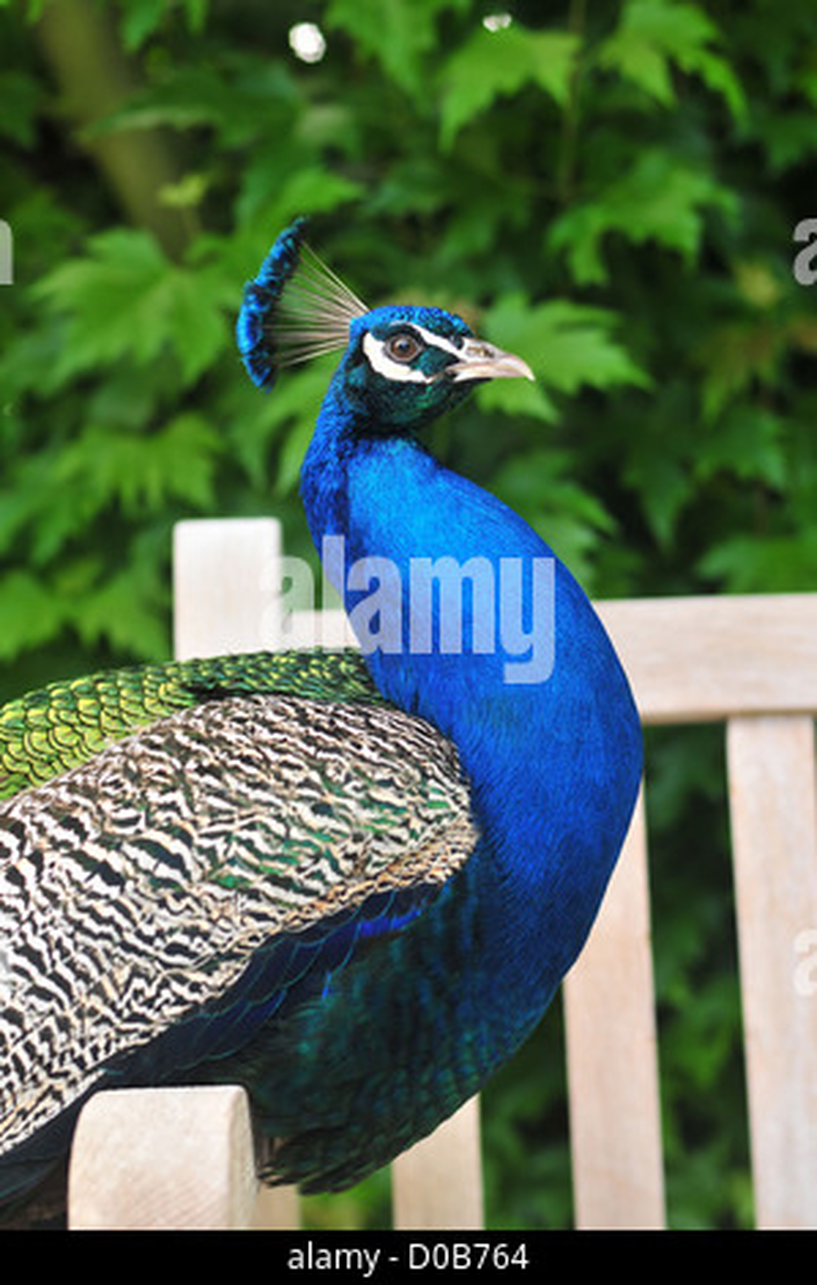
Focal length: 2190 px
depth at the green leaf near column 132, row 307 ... 1.26 metres
